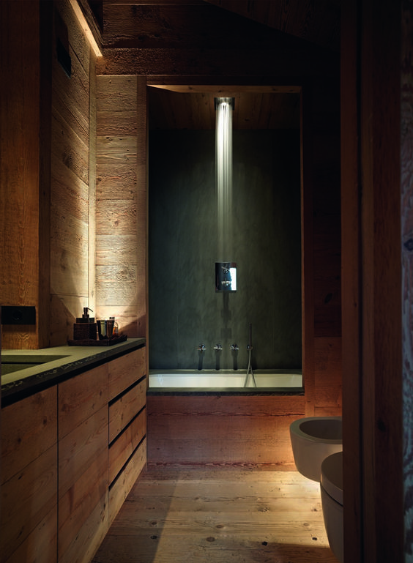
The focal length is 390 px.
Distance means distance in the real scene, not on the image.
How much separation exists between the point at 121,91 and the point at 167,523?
2.62 metres

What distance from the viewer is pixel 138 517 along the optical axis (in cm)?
201

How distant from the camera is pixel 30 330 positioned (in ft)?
6.20

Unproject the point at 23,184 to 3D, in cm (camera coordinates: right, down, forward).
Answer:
(-88, -47, 190)

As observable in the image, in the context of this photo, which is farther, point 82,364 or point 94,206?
point 94,206

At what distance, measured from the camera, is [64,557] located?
1.29 meters

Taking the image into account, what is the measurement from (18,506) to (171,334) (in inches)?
99.8

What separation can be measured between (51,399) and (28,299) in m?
0.83

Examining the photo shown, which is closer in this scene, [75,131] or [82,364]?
[82,364]

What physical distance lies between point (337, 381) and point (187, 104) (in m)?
2.40

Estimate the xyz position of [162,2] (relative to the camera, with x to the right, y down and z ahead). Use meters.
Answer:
(-0.29, -1.85, 2.60)

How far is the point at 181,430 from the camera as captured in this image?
101 inches

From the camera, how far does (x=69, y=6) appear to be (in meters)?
2.27

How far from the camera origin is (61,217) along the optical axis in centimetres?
216

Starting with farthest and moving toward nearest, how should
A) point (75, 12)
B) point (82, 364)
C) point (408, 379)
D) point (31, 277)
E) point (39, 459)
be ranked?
point (75, 12), point (31, 277), point (82, 364), point (39, 459), point (408, 379)

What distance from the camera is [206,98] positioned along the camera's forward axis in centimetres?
310

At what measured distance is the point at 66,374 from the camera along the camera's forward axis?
1325 mm

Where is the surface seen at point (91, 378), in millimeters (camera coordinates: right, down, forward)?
(-451, 380, 1546)

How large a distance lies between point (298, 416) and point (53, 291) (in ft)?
5.53

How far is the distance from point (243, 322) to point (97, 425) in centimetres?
208

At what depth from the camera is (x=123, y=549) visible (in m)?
1.75

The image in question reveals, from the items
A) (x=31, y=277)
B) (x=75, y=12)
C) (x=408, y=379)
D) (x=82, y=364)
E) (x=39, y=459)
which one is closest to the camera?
(x=408, y=379)
